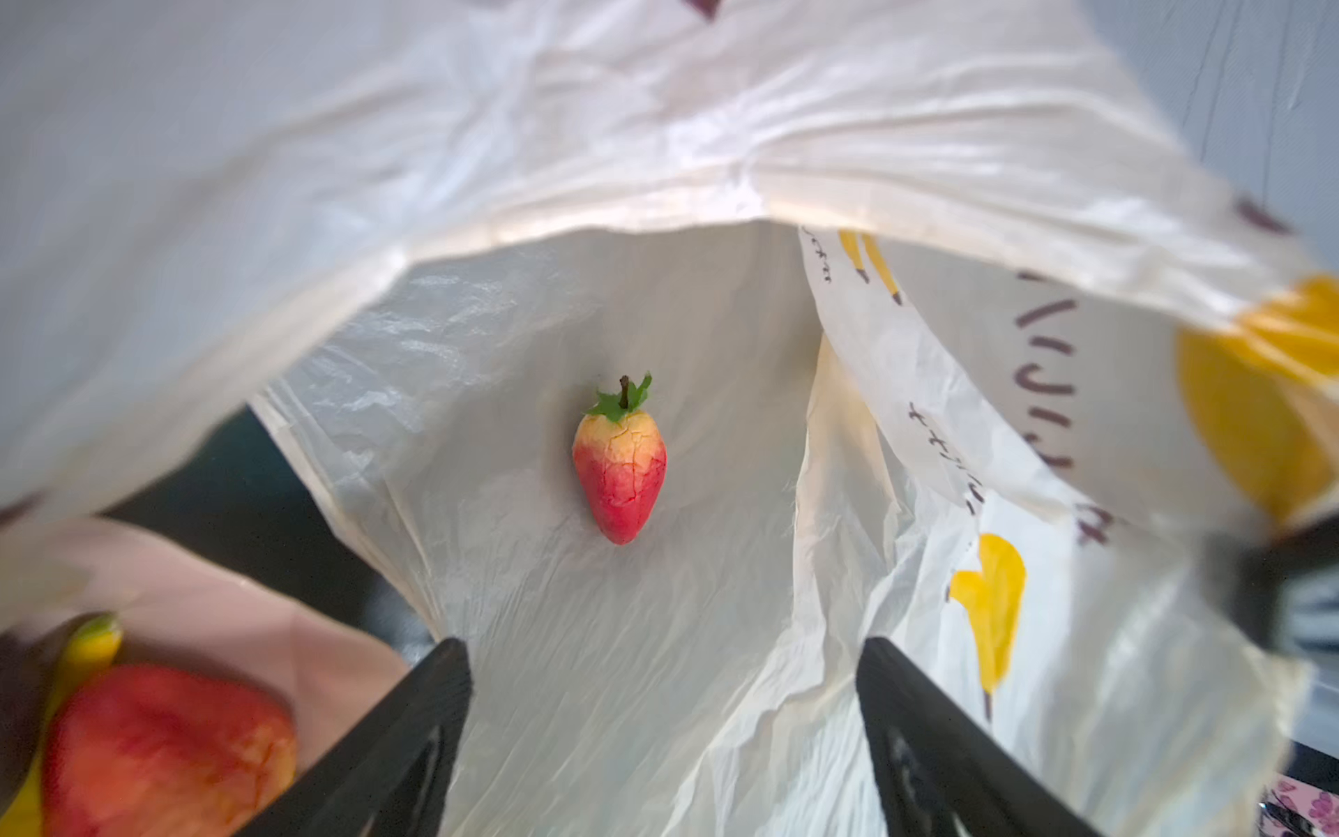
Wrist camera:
- Not the length, the width: how wide is the pale red-and-yellow strawberry at column 621, row 446?
(a) 7.3 cm (b) 4.8 cm (c) 11.2 cm
- (b)
- Give me the longest visible dimension of the pale red-and-yellow strawberry at column 621, row 446.
(a) 69.9 cm (b) 15.7 cm (c) 33.2 cm (d) 7.5 cm
- (d)
- Give the depth of the pale red-and-yellow strawberry at column 621, row 446 relative to the camera.
(a) 23.8 cm (b) 15.1 cm
- (a)
